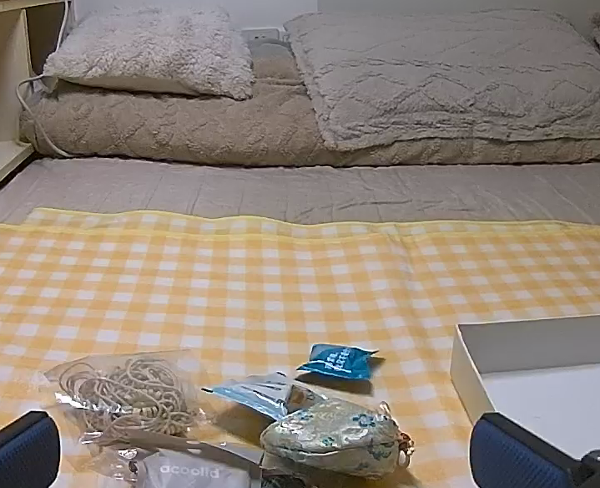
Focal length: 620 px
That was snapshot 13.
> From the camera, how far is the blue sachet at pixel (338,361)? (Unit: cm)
52.0 cm
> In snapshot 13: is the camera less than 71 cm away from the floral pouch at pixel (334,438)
Yes
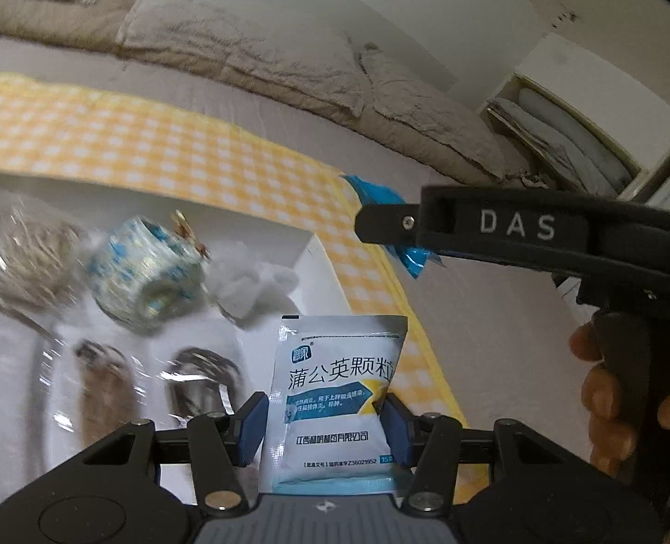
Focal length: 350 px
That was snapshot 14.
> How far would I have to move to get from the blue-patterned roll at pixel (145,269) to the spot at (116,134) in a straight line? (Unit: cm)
28.8 cm
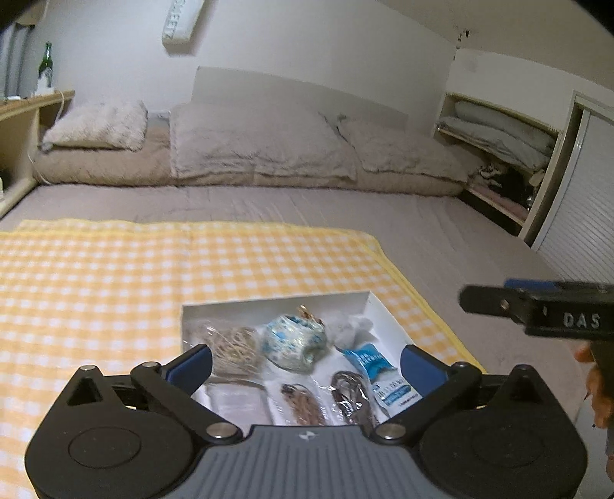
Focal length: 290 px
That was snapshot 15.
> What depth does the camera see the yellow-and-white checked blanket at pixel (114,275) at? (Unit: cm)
44.5 cm
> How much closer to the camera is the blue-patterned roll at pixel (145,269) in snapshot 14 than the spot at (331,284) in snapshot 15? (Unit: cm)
36.7 cm
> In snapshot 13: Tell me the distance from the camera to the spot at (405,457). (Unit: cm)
38.7 cm
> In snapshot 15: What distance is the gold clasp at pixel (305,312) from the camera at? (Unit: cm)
42.2 cm
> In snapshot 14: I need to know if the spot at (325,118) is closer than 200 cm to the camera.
Yes
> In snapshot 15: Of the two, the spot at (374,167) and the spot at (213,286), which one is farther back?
The spot at (374,167)
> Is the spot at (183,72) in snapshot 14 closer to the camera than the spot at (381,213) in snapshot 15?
Yes
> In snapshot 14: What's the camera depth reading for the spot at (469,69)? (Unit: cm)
129.0 cm
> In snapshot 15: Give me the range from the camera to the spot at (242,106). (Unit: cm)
101.0 cm
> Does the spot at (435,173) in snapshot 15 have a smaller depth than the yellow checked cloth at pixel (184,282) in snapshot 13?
No
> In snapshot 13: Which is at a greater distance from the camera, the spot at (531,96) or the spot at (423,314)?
The spot at (531,96)
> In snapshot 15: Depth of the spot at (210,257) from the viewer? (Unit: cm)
55.7 cm
